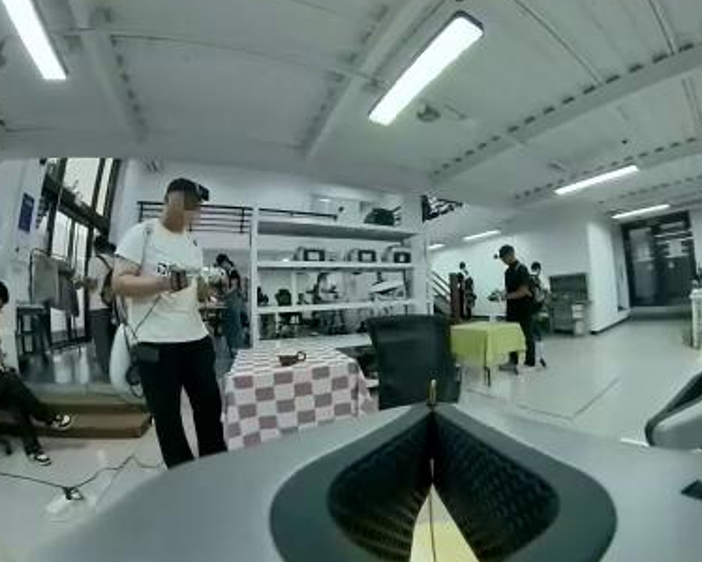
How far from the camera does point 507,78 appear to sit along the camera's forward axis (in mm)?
1957

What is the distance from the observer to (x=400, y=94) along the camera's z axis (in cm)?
199.4

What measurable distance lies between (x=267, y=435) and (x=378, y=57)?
8.216 ft

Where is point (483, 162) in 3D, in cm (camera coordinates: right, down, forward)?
(172.8, -162.9, 334.0)

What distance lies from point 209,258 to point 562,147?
29.646 ft

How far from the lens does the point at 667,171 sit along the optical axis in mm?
2787

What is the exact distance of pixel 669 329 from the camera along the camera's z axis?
10.737 feet

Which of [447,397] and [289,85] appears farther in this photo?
[289,85]

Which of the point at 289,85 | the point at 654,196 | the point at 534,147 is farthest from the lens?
the point at 654,196

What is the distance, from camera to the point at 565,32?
1.29m

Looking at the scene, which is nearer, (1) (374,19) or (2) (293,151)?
(1) (374,19)

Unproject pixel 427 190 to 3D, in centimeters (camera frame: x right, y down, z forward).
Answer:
(117.8, -146.2, 428.6)

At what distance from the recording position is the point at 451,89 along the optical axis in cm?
226.6

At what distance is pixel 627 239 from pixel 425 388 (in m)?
6.88

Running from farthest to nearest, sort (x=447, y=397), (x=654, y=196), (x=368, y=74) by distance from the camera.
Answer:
(x=654, y=196)
(x=368, y=74)
(x=447, y=397)

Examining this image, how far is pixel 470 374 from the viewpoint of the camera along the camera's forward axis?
137.15 inches

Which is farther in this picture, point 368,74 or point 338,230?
point 338,230

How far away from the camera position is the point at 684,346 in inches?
90.29

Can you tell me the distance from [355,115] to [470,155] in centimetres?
174.5

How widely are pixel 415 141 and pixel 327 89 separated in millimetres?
1401

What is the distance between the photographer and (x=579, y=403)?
6.335 feet

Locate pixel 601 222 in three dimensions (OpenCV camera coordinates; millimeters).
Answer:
(5514, -1323, 4638)

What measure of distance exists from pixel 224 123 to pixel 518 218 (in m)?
5.88
